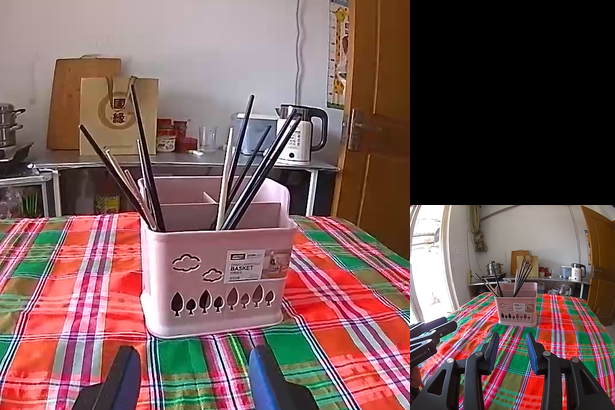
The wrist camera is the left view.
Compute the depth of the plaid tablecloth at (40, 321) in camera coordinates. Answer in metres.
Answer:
0.327 metres
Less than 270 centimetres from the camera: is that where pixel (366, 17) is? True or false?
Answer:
True
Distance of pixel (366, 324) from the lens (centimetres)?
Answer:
35.8 centimetres
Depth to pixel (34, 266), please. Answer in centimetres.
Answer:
45.6 centimetres
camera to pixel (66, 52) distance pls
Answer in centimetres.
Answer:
149.6 centimetres
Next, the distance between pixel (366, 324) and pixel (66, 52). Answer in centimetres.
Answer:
165.7 centimetres
